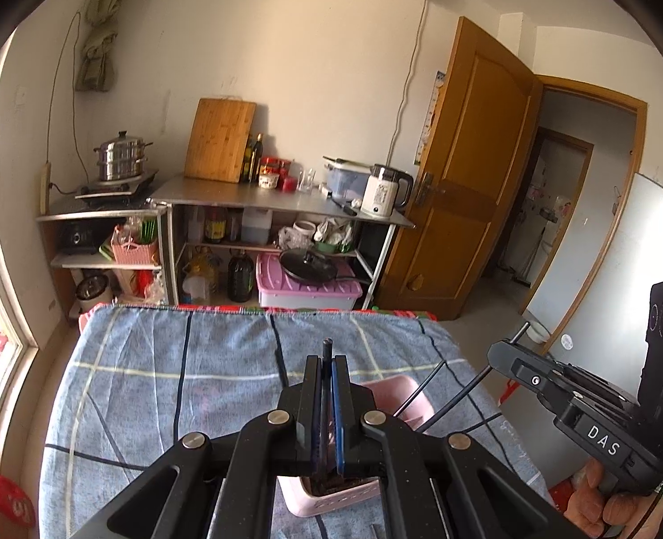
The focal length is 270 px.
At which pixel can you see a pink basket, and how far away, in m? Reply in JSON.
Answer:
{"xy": [394, 393], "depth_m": 0.284}

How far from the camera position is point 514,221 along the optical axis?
277.7cm

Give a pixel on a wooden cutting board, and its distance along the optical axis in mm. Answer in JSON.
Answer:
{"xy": [219, 140], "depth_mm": 1214}

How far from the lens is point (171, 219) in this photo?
3.228 ft

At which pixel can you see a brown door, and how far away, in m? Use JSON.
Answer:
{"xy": [465, 172], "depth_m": 1.332}

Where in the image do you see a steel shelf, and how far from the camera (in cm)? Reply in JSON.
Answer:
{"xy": [243, 199], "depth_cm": 109.9}

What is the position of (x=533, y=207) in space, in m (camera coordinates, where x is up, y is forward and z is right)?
(0.872, 2.805, 2.635)

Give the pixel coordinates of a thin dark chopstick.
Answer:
(327, 347)

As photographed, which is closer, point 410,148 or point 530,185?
point 410,148

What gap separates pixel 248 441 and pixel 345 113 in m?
1.602

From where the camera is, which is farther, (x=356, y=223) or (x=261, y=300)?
(x=356, y=223)

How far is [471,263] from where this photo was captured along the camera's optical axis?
1721 millimetres

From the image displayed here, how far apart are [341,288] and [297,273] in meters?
0.246

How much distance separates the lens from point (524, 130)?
1.246 meters

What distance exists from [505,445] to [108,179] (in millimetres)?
1597

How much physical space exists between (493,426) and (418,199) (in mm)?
1185

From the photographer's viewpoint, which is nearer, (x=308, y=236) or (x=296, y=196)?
(x=296, y=196)

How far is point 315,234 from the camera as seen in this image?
1556mm

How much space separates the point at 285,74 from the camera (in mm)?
1173

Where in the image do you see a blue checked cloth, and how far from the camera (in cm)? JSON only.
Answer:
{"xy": [176, 373], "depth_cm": 35.4}

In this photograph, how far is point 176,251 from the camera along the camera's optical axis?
1.142 meters

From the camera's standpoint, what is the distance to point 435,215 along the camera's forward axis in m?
1.436

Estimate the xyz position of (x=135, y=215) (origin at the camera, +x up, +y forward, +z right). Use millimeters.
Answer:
(259, 972, -867)
